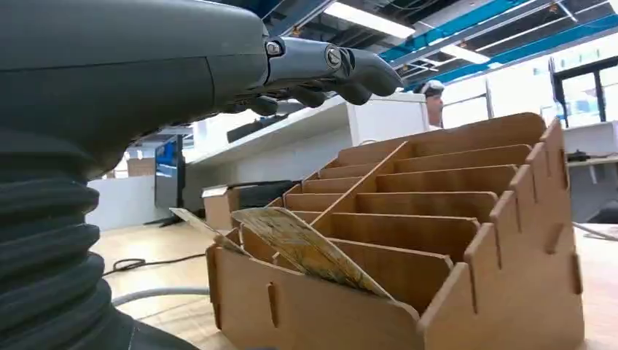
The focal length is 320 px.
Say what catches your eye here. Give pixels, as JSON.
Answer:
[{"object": "card", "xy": [306, 249]}]

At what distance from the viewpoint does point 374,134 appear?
1.746ft
